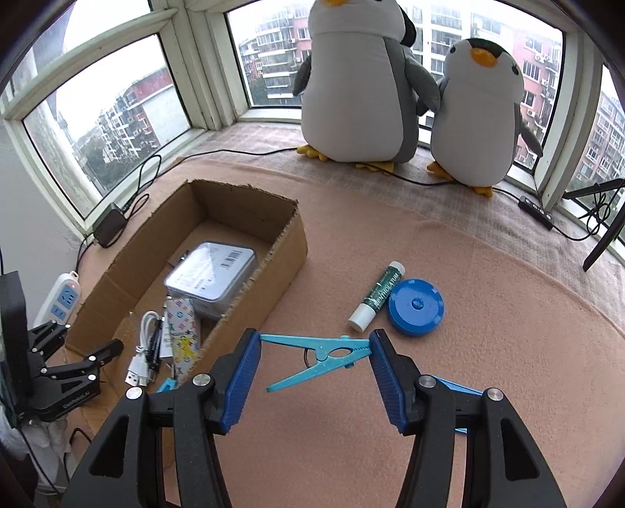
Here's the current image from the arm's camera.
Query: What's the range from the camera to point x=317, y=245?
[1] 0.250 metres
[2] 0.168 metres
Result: [1]
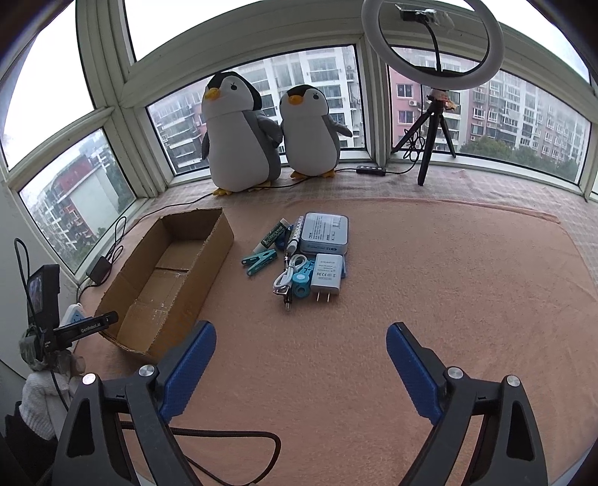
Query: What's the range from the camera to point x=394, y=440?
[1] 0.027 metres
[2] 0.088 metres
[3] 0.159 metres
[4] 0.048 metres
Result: [3]
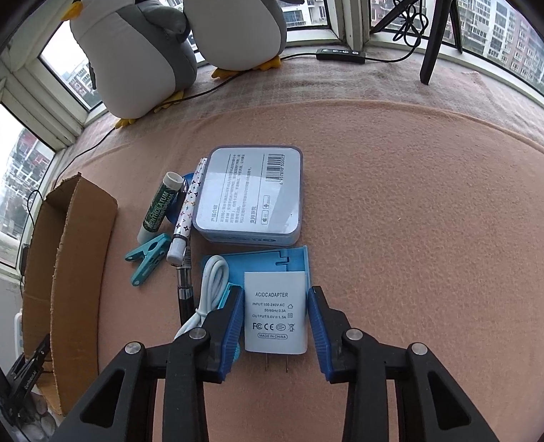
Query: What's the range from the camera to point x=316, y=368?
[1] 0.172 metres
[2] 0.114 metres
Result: [2]
